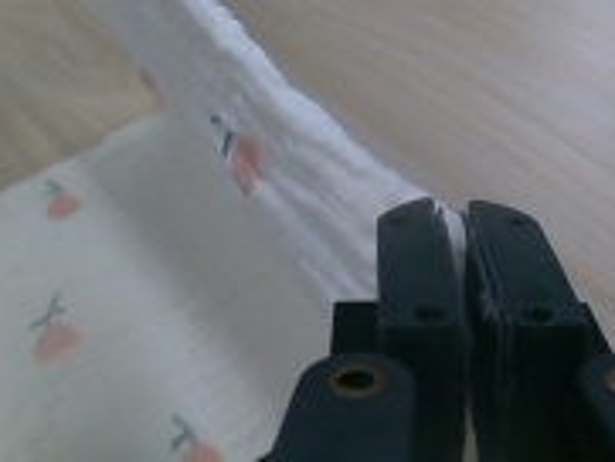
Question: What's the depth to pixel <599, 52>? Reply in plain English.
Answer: About 13.2 in.

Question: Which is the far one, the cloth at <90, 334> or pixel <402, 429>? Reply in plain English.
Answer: The cloth at <90, 334>.

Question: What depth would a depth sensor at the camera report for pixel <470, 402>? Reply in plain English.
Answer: Its depth is about 3.4 in.

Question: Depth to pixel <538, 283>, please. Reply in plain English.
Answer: Roughly 3.2 in from the viewpoint.

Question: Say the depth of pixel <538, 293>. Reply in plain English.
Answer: I'd say 3.1 in.

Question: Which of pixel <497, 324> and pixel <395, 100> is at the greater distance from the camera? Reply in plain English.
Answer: Pixel <395, 100> is deeper.

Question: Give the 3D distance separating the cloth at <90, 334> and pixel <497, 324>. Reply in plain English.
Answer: roughly 9.0 in

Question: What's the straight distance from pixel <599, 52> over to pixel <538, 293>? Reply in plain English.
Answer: Roughly 11.6 in.

